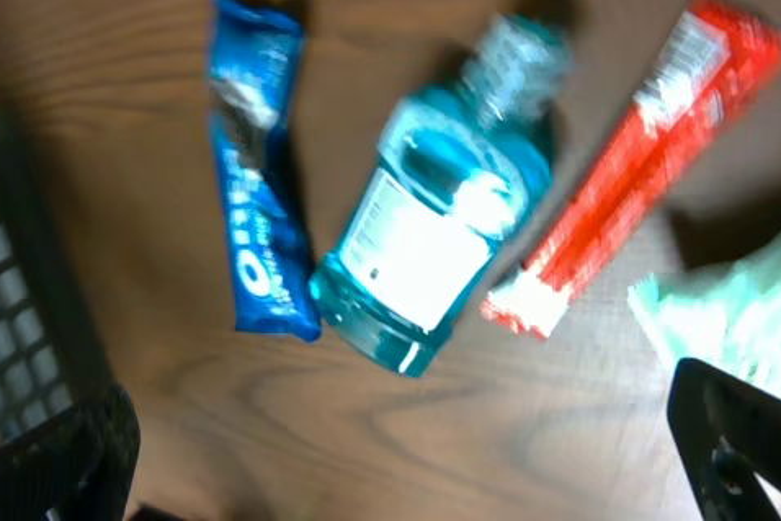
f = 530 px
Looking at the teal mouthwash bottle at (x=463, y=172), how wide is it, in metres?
Looks like 0.068 m.

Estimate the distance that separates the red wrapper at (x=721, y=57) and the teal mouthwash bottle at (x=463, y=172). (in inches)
Looks like 3.9 in.

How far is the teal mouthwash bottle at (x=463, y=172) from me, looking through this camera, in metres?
0.212 m, roughly.

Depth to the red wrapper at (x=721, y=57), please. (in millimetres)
Maybe 185 mm.

